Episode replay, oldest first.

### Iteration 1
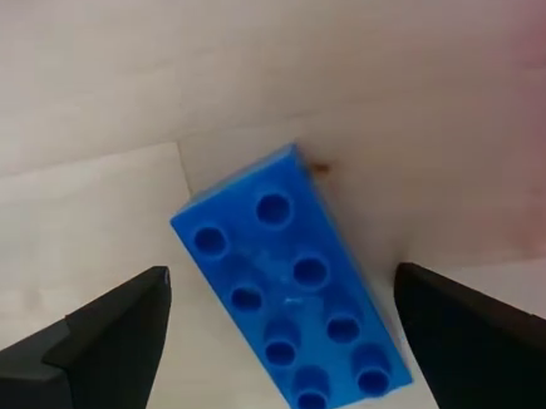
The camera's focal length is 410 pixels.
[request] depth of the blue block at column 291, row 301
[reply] 10cm.
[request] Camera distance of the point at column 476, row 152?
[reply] 10cm.

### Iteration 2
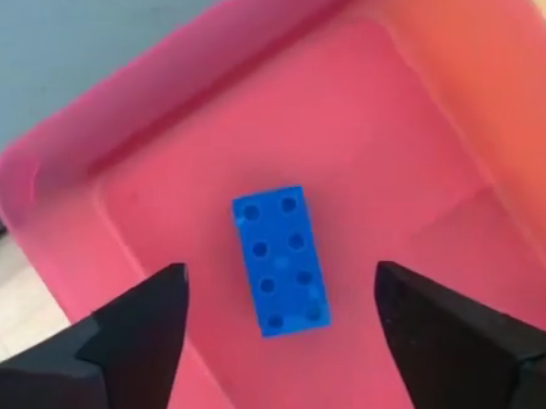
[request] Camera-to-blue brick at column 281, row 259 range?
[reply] 17cm.

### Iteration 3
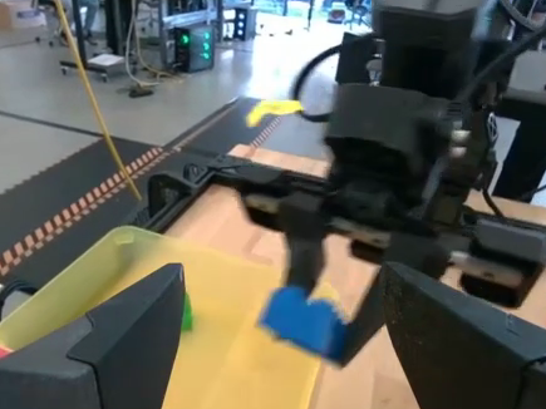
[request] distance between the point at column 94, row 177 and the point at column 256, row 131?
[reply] 138cm.
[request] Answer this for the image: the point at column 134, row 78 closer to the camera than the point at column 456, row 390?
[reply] No.
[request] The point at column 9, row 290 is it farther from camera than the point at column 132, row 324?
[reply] Yes.

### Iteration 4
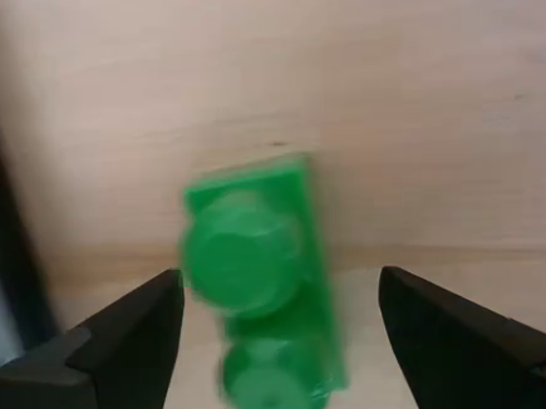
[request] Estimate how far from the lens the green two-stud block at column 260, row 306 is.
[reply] 9cm.
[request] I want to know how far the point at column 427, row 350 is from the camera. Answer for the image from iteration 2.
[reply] 8cm.
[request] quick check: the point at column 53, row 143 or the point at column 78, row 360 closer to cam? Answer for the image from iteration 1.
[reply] The point at column 78, row 360.
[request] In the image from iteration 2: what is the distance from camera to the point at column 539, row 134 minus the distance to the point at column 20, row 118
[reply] -4cm.
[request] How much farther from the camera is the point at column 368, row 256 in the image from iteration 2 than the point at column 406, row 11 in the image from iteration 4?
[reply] 10cm.
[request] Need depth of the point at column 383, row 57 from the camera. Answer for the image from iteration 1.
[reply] 9cm.
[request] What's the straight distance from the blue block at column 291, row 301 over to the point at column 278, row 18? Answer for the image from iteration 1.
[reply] 7cm.
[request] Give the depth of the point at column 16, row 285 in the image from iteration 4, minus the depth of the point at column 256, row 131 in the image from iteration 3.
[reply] -318cm.
